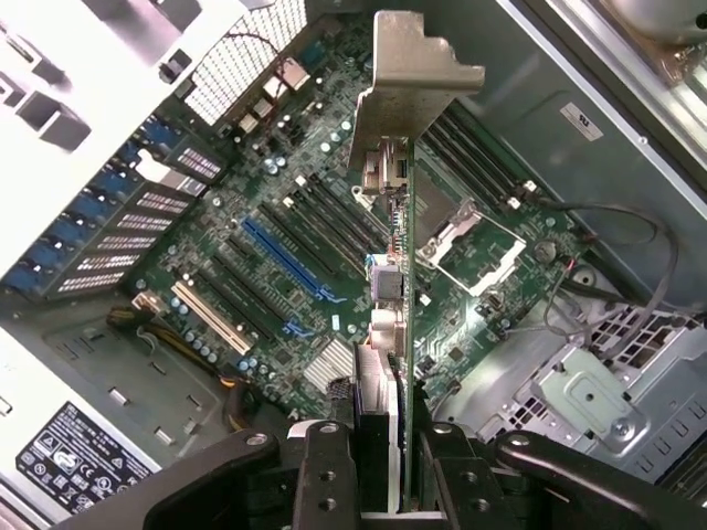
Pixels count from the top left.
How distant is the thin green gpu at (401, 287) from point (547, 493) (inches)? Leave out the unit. 2.6
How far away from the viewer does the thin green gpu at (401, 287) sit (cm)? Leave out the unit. 13.6
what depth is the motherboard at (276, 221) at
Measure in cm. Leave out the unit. 37.5
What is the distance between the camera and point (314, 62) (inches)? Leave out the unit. 14.8
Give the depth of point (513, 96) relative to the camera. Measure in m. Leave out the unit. 0.321
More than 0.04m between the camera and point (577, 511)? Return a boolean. true
